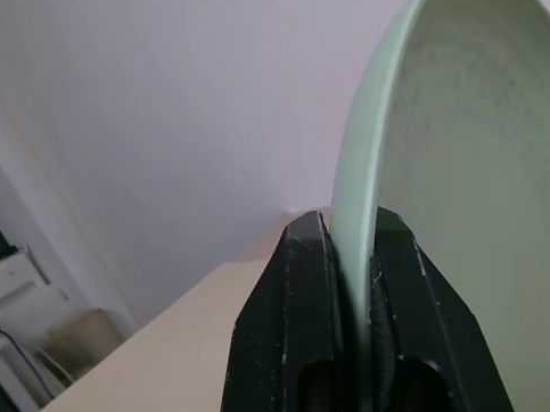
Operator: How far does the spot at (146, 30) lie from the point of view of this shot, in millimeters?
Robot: Looks like 877 mm.
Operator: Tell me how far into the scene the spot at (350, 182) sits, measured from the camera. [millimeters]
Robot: Depth: 77 mm.
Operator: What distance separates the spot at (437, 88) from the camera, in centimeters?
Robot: Roughly 13 cm.
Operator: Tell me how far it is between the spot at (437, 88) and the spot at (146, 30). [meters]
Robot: I get 0.86 m.
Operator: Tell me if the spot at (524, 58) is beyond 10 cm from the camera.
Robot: yes
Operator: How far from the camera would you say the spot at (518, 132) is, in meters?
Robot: About 0.17 m from the camera.
